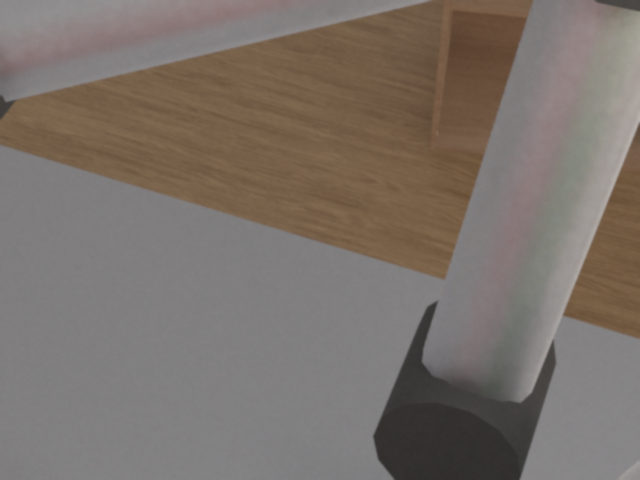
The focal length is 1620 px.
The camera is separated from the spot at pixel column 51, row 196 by 50 inches.
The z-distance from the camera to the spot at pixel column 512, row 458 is 34 inches.
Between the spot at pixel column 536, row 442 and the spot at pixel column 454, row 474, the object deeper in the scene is the spot at pixel column 536, row 442.
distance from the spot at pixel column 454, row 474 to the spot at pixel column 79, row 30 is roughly 12 inches
